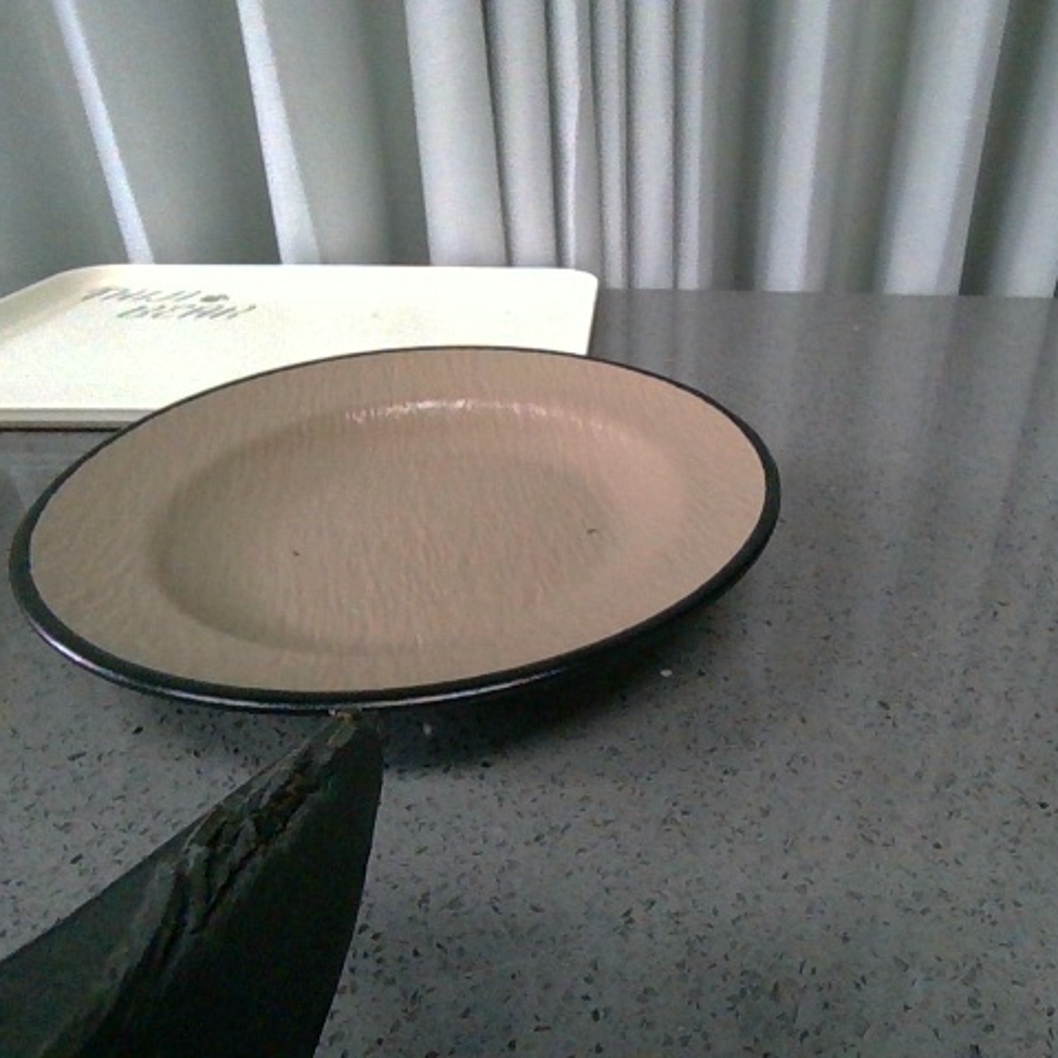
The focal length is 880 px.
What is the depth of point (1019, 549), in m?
0.341
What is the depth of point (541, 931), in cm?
19.3
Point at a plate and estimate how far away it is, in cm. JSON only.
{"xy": [73, 607], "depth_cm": 21.7}
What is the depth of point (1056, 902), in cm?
20.0
